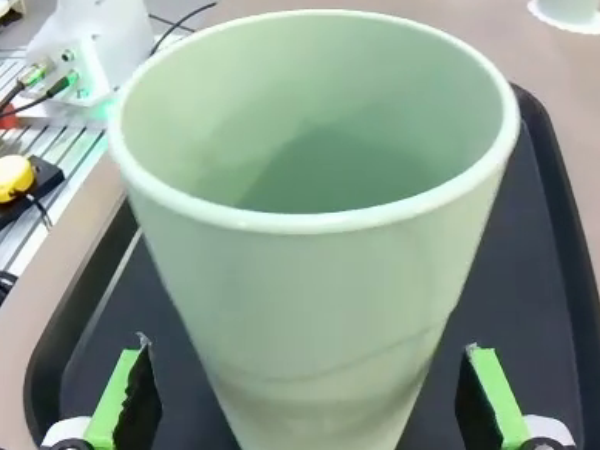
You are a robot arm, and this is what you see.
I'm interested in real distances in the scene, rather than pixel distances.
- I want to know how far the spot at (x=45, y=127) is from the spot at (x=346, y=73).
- It's about 61.8 centimetres.
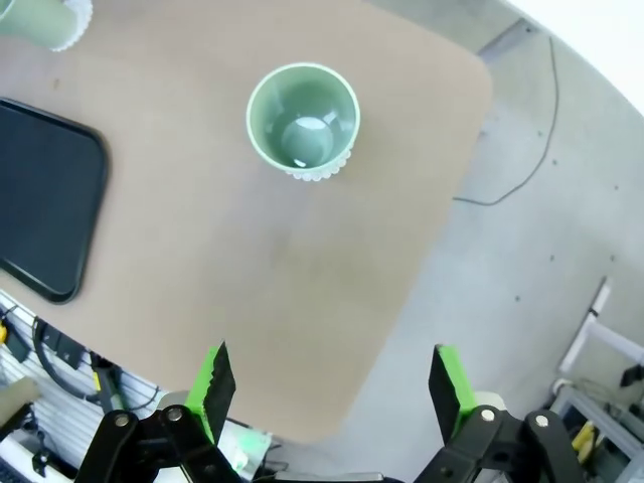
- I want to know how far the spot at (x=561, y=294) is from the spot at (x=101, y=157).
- It's about 162.0 centimetres.
